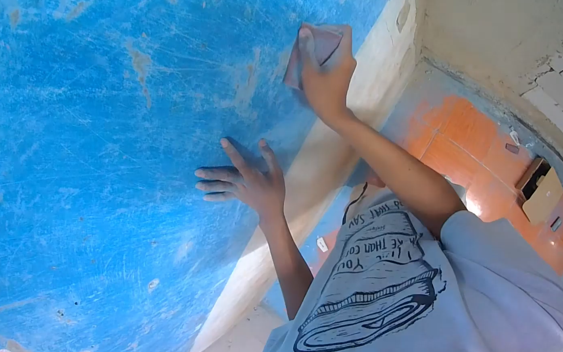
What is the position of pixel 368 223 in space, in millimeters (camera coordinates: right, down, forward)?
(166, 93, 450)

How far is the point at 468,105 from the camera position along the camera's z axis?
1.13 m

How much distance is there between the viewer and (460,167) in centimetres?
118.3

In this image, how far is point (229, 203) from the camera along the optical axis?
472mm

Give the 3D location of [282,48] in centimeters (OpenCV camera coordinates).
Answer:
(-0.1, -17.8, 31.5)

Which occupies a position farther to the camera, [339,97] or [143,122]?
[339,97]

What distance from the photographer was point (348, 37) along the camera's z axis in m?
0.29

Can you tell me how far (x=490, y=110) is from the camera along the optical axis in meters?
1.03

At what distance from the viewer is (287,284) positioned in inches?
17.12

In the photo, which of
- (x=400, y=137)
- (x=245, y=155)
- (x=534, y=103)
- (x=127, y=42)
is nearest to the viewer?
(x=127, y=42)

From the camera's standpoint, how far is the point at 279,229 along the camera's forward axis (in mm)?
426

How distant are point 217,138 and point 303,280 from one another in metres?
0.29

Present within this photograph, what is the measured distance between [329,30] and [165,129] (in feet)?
0.80

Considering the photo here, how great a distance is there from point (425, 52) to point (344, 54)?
1212mm

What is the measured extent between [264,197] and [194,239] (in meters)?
0.16

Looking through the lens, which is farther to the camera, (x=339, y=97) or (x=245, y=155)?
(x=245, y=155)

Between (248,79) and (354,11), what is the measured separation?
26.7 cm

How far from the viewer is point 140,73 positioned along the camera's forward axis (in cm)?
18.1

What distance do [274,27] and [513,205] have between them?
1626 mm

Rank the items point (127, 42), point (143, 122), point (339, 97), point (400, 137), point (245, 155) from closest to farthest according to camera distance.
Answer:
point (127, 42), point (143, 122), point (339, 97), point (245, 155), point (400, 137)

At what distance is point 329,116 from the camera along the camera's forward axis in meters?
0.34

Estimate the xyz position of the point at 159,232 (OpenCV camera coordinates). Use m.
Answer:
(-0.185, 0.085, 0.338)
